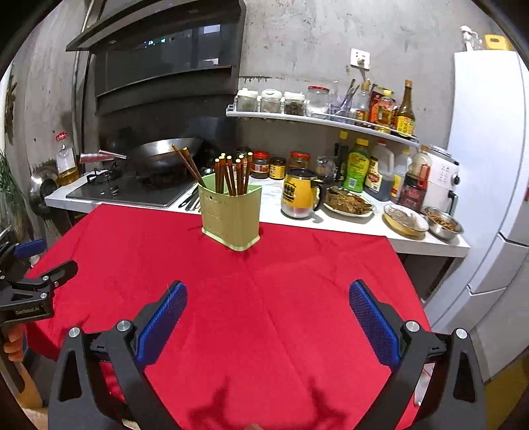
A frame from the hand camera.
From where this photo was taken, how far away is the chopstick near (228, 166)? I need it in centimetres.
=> around 33.0 centimetres
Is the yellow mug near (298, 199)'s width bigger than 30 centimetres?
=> nope
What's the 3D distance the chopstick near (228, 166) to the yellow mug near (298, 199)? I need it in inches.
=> around 10.6 inches
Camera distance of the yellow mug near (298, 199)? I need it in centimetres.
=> around 55.2 centimetres
